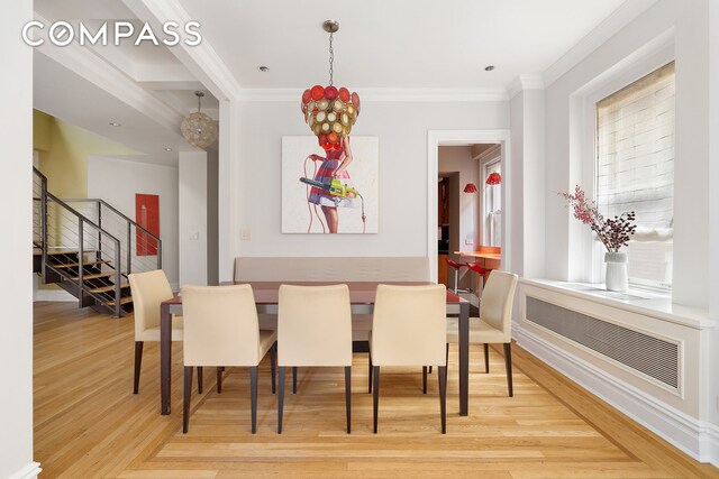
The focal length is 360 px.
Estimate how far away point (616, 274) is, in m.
2.652
